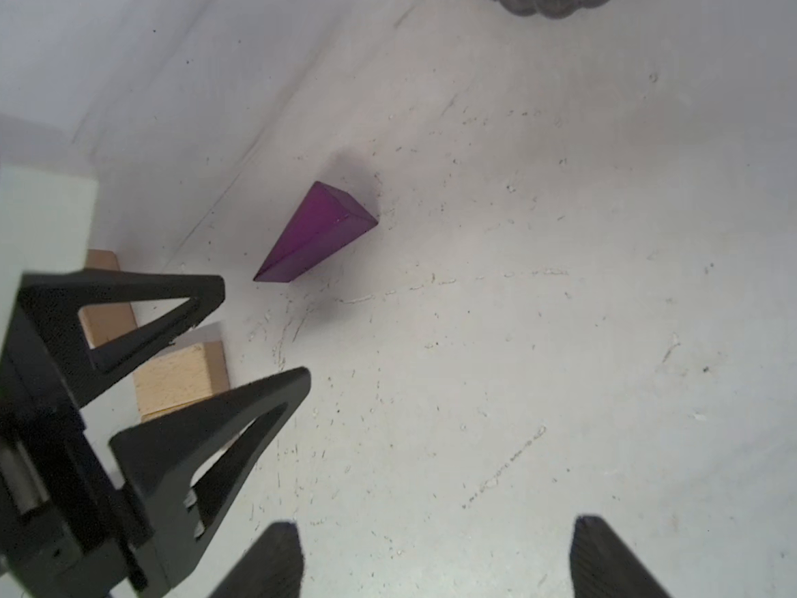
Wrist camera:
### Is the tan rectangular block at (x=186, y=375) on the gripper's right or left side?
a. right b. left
b. left

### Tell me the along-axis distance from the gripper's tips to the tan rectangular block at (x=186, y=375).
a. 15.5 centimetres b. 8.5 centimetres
a. 15.5 centimetres

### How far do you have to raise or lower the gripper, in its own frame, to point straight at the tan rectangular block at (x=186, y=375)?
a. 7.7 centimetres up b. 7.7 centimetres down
b. 7.7 centimetres down

